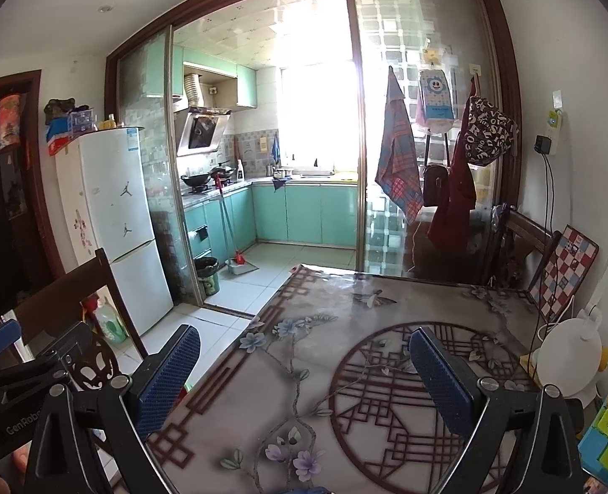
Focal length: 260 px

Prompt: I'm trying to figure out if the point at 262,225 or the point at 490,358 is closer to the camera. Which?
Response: point at 490,358

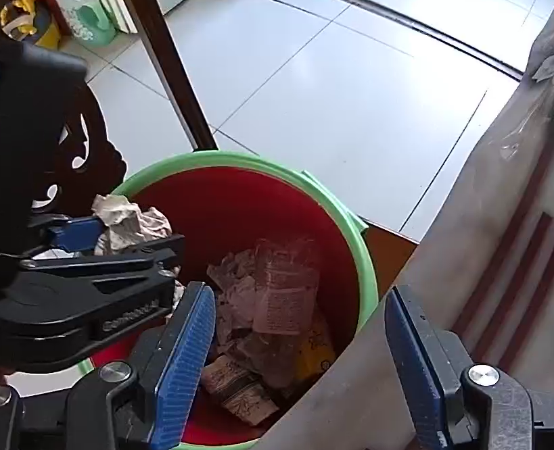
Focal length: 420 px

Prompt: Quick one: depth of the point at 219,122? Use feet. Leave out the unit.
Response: 4.0

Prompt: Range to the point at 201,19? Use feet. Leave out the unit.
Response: 4.7

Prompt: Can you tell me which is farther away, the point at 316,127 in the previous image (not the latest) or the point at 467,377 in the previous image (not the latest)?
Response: point at 316,127 in the previous image (not the latest)

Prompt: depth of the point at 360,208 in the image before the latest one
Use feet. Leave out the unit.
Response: 4.1

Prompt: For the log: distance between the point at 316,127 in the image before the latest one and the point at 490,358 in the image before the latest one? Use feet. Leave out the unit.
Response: 10.2

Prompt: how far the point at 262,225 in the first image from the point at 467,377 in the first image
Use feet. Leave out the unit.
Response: 10.2

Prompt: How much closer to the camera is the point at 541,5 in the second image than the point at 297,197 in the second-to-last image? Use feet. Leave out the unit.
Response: 5.0

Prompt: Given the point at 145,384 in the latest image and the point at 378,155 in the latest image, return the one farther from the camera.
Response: point at 378,155 in the latest image

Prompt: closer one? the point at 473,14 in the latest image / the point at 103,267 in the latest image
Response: point at 103,267 in the latest image

